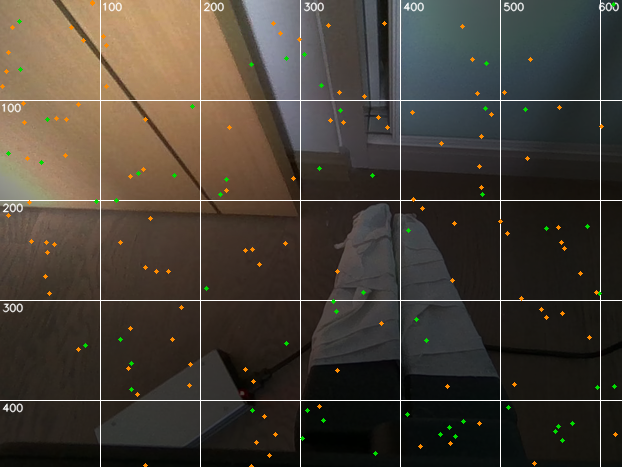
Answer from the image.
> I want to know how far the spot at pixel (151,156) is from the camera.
66.6 centimetres
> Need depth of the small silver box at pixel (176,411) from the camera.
63.9 centimetres
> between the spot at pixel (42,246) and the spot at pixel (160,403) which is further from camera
The spot at pixel (42,246)
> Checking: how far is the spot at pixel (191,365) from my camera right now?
67.0 centimetres
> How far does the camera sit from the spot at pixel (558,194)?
75.1 centimetres
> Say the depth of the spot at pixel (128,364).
72.5 centimetres
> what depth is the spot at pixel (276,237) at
78.9 centimetres
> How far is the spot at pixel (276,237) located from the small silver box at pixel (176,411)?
33.0 centimetres
